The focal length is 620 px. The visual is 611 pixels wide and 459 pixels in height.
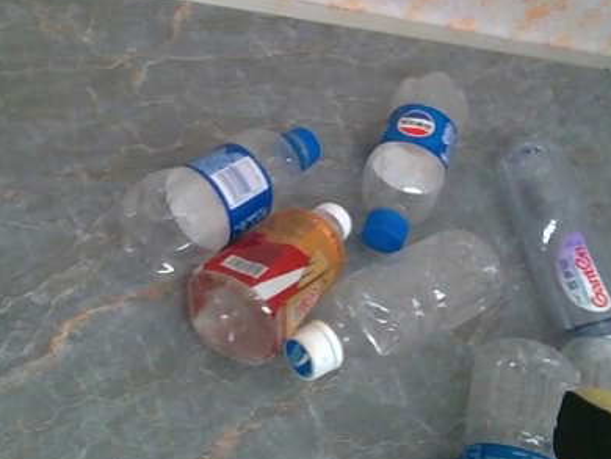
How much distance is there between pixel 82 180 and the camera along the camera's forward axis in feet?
1.271

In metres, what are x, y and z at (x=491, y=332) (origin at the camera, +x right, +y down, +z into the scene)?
(0.139, 0.078, 0.488)

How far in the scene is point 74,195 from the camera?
0.381m

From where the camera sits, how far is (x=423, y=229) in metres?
0.502

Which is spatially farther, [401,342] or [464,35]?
[464,35]

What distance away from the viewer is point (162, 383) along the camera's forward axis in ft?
1.180

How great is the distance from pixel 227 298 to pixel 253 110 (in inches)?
7.32

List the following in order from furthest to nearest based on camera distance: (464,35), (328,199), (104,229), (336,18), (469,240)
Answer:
(464,35) > (336,18) > (328,199) > (469,240) > (104,229)

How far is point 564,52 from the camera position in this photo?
2.396 ft

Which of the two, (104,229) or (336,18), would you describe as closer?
(104,229)

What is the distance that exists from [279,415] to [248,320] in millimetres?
78

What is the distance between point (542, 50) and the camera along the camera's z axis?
2.340 ft

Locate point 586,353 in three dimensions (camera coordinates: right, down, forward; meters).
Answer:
(0.203, 0.089, 0.475)

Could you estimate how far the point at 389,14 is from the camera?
2.041 ft

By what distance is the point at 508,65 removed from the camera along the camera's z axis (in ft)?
2.134

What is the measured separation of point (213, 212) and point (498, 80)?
0.394m

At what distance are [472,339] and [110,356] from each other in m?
0.268
